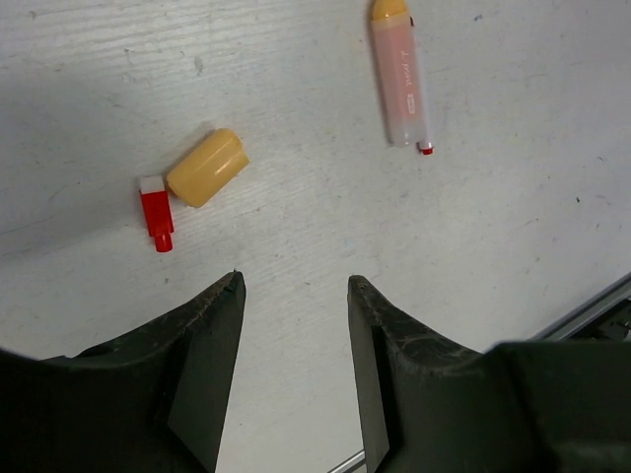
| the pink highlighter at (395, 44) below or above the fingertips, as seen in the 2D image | above |
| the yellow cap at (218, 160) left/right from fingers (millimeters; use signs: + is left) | 41 |
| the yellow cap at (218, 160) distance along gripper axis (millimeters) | 74 |
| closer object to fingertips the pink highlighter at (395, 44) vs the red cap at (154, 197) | red cap |
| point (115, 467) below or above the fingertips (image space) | below |
